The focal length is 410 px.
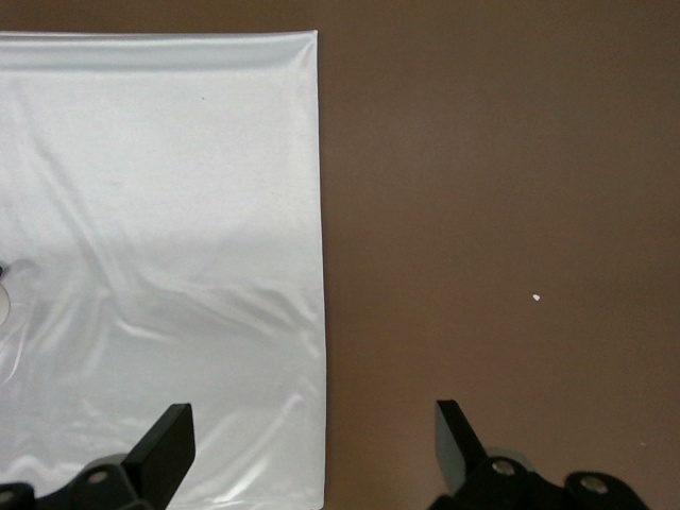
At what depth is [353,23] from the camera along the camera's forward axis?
1.690 feet

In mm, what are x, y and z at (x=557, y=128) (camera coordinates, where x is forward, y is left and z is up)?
(540, -284, 170)

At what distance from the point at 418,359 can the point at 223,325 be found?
0.924ft

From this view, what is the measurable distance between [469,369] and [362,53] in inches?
18.01

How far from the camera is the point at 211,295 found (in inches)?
22.52

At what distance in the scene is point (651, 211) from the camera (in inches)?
22.09

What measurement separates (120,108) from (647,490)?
950mm

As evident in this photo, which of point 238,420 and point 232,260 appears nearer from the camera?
point 232,260

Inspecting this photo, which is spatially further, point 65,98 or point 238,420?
point 238,420

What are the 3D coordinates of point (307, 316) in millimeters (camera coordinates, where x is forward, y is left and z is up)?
(578, 49, -83)

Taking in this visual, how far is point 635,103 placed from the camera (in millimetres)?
536

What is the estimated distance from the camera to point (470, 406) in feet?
1.99

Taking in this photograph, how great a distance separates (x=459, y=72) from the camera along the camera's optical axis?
1.730 ft

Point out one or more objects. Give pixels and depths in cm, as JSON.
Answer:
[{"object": "cloth", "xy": [159, 213], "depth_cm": 55.2}]

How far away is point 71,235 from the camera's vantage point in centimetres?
55.5

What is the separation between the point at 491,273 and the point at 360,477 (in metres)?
0.36

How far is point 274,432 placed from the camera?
23.89 inches
